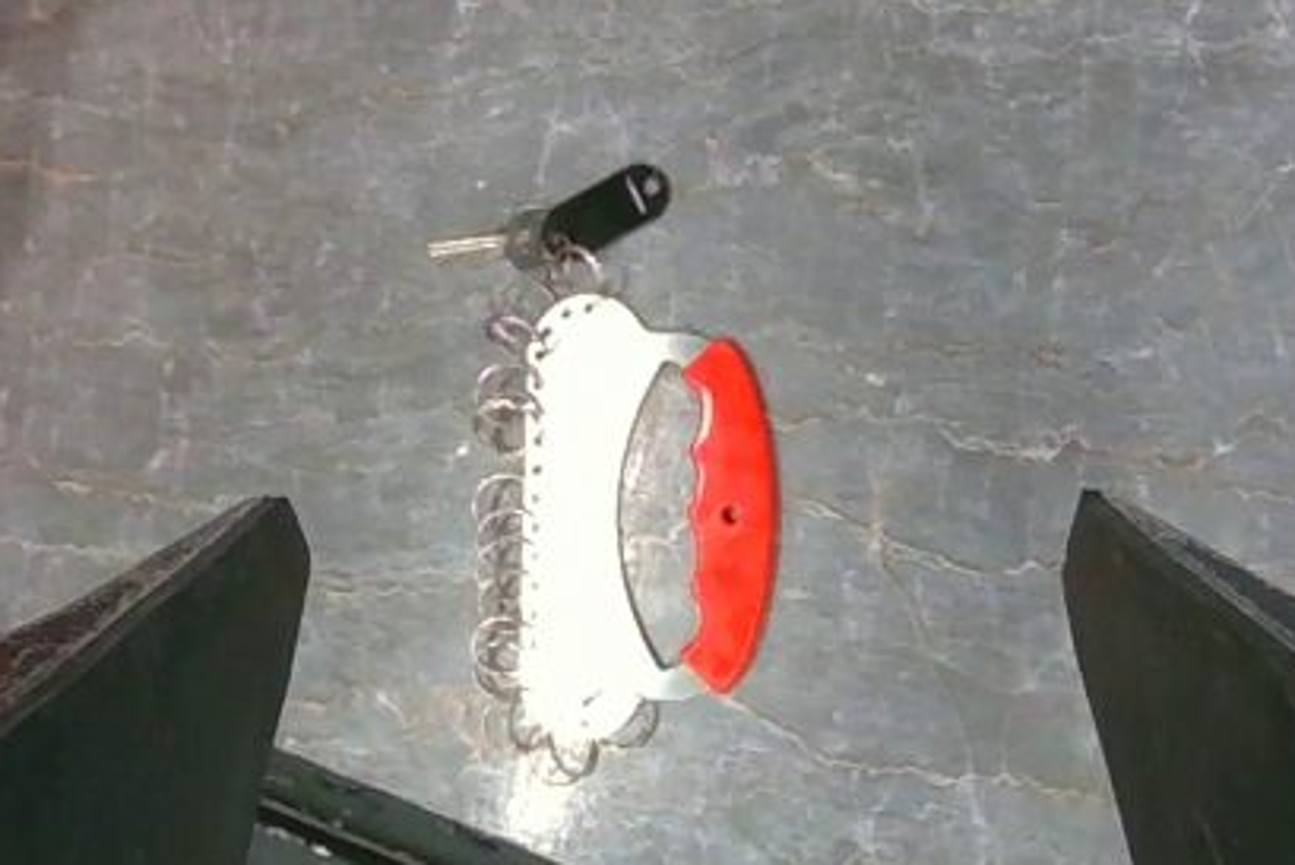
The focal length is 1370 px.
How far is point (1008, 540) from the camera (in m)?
0.438
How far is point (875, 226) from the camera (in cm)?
46.0
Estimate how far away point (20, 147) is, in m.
0.556
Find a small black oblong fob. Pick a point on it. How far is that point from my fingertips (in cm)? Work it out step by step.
Where the fingertips would meet: pixel (681, 532), depth ≈ 14.9 cm
Small black oblong fob: pixel (619, 207), depth ≈ 48.3 cm
Forward = object depth - fingertip depth = 48.3 - 14.9 = 33.4 cm
Right of the fingertips ≈ -2.7 cm
Down from the fingertips ≈ -7.5 cm
Straight-line distance = √(forward² + right² + down²) = √(33.4² + (-2.7)² + (-7.5)²) = 34.3 cm
